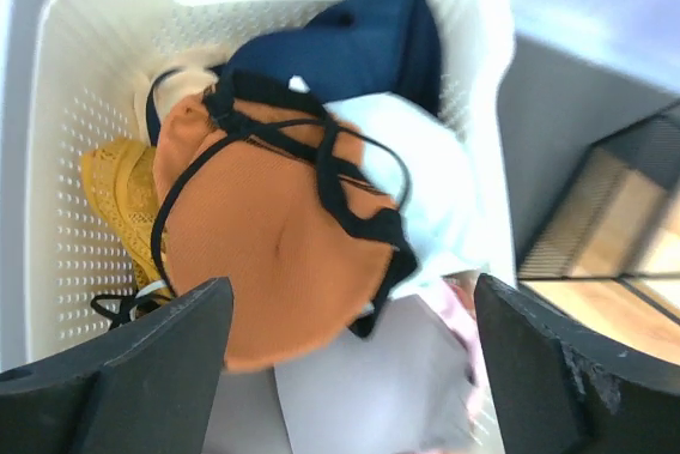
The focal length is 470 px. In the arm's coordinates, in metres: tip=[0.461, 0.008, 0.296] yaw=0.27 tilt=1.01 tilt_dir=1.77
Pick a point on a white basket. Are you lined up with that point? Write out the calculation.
White basket: at (31, 180)
Spot straight below the gripper: (334, 290)
Error right in the image ≈ -0.161 m
Error up in the image ≈ 0.058 m
Image right, in the arm's axes = (cos(yaw), sin(yaw)) = (cos(0.27), sin(0.27)) = (0.964, 0.267)
Image up, in the arm's axes = (-sin(yaw), cos(yaw)) = (-0.267, 0.964)
Move = error right * image right + error up * image up = -0.161 * (0.964, 0.267) + 0.058 * (-0.267, 0.964) = (-0.171, 0.013) m
New position = tip + move = (0.461, 0.008) + (-0.171, 0.013) = (0.290, 0.021) m
Length of the move = sqrt((-0.171)^2 + 0.013^2) = 0.171 m
Lined up (within 0.02 m)? 0.171 >= 0.02, so no
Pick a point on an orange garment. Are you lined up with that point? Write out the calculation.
Orange garment: at (272, 241)
Spot straight below the gripper: (334, 290)
Error right in the image ≈ -0.033 m
Error up in the image ≈ 0.026 m
Image right, in the arm's axes = (cos(yaw), sin(yaw)) = (cos(0.27), sin(0.27)) = (0.964, 0.267)
Image up, in the arm's axes = (-sin(yaw), cos(yaw)) = (-0.267, 0.964)
Move = error right * image right + error up * image up = -0.033 * (0.964, 0.267) + 0.026 * (-0.267, 0.964) = (-0.039, 0.016) m
New position = tip + move = (0.461, 0.008) + (-0.039, 0.016) = (0.422, 0.024) m
Length of the move = sqrt((-0.039)^2 + 0.016^2) = 0.042 m
Lined up (within 0.02 m)? 0.042 >= 0.02, so no
